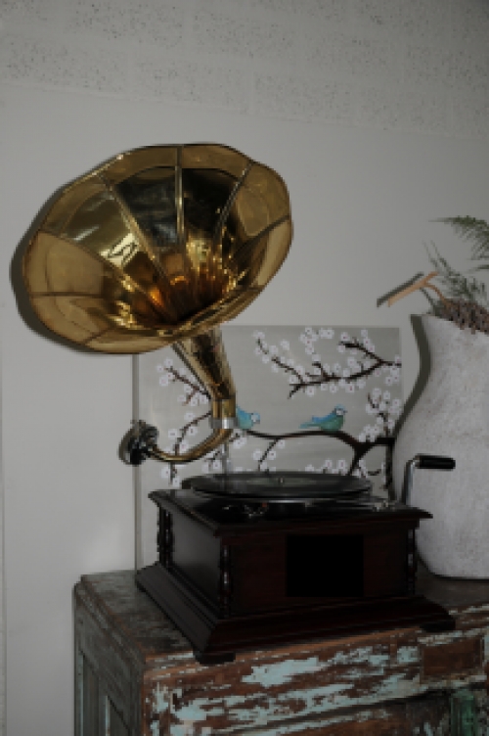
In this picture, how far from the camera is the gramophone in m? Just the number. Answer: 1.47
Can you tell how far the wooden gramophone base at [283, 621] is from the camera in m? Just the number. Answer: 1.29
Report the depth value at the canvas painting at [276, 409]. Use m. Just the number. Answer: 1.67
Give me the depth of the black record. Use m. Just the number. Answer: 1.39
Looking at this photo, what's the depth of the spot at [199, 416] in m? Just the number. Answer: 1.62
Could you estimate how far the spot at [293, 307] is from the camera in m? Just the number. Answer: 1.73
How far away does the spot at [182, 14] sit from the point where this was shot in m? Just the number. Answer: 1.67
